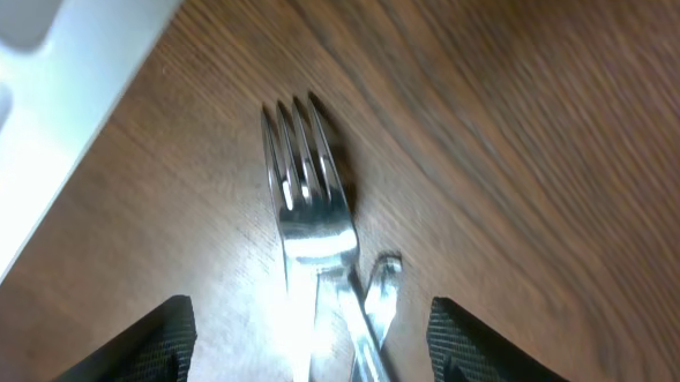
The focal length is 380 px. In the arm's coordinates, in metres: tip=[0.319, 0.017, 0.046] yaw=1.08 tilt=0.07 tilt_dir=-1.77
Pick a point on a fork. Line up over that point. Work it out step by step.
Fork: pixel (308, 200)
Going straight down, the gripper lands at: (316, 212)
Offset right in the image ≈ -0.003 m
Offset up in the image ≈ 0.004 m
Image right, in the arm's axes = (cos(yaw), sin(yaw)) = (cos(1.08), sin(1.08)) = (0.471, 0.882)
Image up, in the arm's axes = (-sin(yaw), cos(yaw)) = (-0.882, 0.471)
Move = offset right · image right + offset up · image up = -0.003 · (0.471, 0.882) + 0.004 · (-0.882, 0.471) = (-0.005, -0.001) m
New position = tip + move = (0.319, 0.017) + (-0.005, -0.001) = (0.314, 0.016) m
Distance to move = √((-0.005)² + (-0.001)²) = 0.005 m
Lined up before moving (within 0.02 m)? 0.005 < 0.02, so yes
